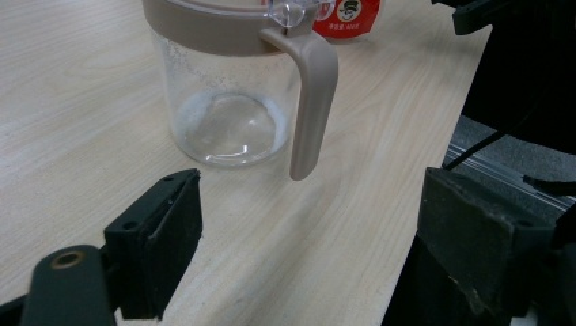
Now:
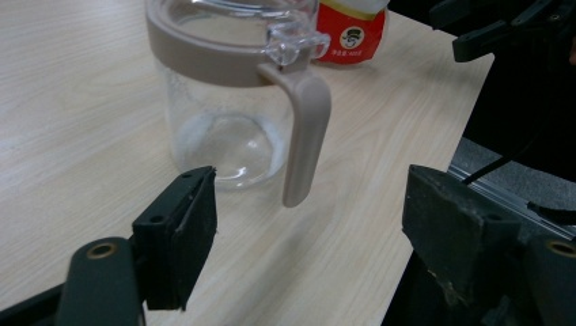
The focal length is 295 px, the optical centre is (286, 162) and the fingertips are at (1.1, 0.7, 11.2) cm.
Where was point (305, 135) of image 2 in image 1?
[313, 100]
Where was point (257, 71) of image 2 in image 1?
[260, 37]
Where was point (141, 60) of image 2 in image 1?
[133, 41]
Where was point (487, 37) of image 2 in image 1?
[487, 7]
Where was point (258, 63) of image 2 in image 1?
[261, 27]
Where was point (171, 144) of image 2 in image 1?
[172, 124]
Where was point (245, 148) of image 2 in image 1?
[246, 126]
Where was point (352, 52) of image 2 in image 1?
[349, 25]
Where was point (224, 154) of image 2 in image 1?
[226, 132]
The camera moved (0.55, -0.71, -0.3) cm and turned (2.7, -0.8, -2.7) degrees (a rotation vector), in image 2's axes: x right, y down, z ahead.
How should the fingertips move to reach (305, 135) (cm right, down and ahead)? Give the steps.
Same point in image 1: (313, 100)
Lens distortion: small
Corrected for the turn = (313, 100) rotated by (-2.7, 0.8, 2.7) degrees = (319, 116)
Parallax in y = 116 - 135 = -19 px
Pixels from centre = 116 - 162 = -46 px
Depth = (focal length · move down - pixels from centre · move ahead) / parallax = (295 · (-0.71) - (-46) · (-0.3)) / (-19) = (-209.45 - 13.8) / (-19) = -223.25 / (-19) = 11.8 cm
Right of the camera = (x - centre x) · depth / focal length = (305 - 286) · 11.8 / 295 = 0.8 cm
Down from the camera = (y - centre y) · depth / focal length = (135 - 162) · 11.8 / 295 = -1.1 cm
From the fingertips = (right, down, depth) - fingertips = (0.8, -1.1, 11.8) - (1.1, 0.7, 11.2) = (-0.3, -1.8, 0.6) cm
Between the fingers? maybe
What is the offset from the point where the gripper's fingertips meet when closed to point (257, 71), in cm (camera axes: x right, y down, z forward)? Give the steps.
Same point in image 1: (260, 37)
Lens distortion: small
Corrected for the turn = (260, 37) rotated by (-2.7, 0.8, 2.7) degrees = (270, 52)
Parallax in y = 52 - 71 = -19 px
Pixels from centre = 52 - 162 = -110 px
Depth = (focal length · move down - pixels from centre · move ahead) / parallax = (295 · (-0.71) - (-110) · (-0.3)) / (-19) = (-209.45 - 33) / (-19) = -242.45 / (-19) = 12.8 cm
Right of the camera = (x - centre x) · depth / focal length = (257 - 286) · 12.8 / 295 = -1.3 cm
Down from the camera = (y - centre y) · depth / focal length = (71 - 162) · 12.8 / 295 = -3.9 cm
From the fingertips = (right, down, depth) - fingertips = (-1.3, -3.9, 12.8) - (1.1, 0.7, 11.2) = (-2.4, -4.6, 1.6) cm
Between the fingers? no
